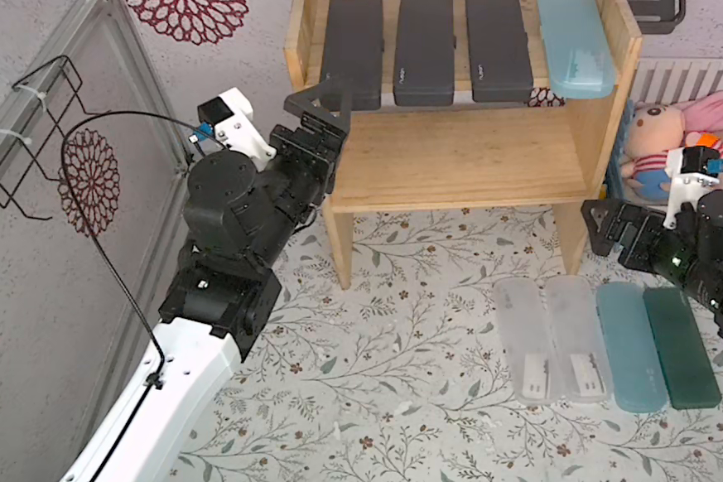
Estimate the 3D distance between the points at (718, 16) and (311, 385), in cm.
91.4
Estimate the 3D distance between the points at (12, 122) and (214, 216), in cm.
45.8
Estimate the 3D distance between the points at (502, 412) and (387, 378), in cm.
18.1
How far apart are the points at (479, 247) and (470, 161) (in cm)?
21.9
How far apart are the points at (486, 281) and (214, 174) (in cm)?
61.8
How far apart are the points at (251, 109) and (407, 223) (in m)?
0.528
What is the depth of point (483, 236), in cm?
111.5
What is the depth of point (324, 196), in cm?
65.6
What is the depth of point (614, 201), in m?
0.665
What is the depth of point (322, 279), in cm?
105.8
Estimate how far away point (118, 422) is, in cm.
44.9
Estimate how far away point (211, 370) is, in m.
0.495
